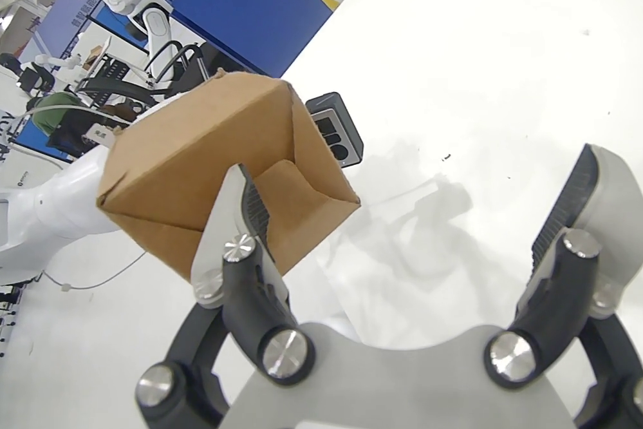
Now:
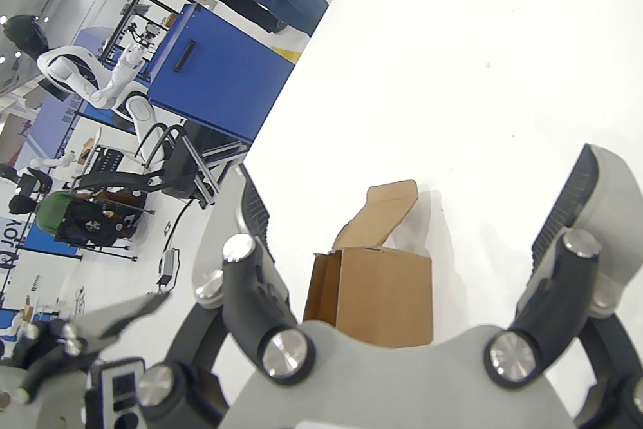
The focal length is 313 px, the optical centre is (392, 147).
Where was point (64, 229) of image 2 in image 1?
[58, 137]
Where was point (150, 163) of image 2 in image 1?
[157, 81]
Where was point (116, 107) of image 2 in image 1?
[132, 16]
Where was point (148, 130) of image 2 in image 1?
[161, 46]
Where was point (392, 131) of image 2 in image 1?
[459, 83]
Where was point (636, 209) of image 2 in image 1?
on the gripper
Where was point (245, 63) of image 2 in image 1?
out of view
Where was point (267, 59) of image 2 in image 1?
out of view
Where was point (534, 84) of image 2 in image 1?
out of view
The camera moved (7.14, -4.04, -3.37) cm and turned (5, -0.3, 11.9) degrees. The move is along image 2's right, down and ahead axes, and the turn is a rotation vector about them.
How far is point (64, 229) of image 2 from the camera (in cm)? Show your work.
Same point in image 1: (58, 137)
Lens distortion: too large to triangulate
Estimated depth ~ 294.8 cm
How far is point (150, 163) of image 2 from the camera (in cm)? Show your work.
Same point in image 1: (157, 81)
Lens distortion: too large to triangulate
Estimated depth ~ 213.2 cm
